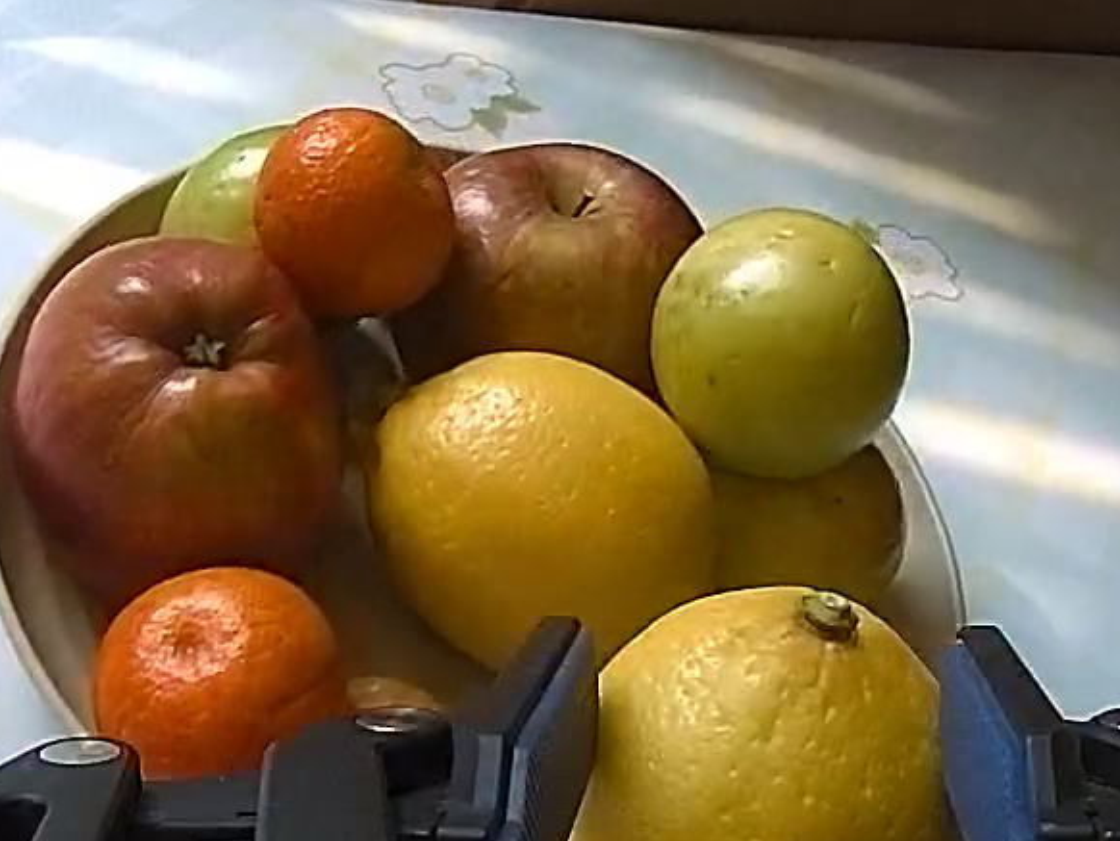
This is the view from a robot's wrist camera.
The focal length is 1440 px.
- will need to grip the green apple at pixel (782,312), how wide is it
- 4.6 centimetres
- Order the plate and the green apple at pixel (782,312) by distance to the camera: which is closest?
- the plate
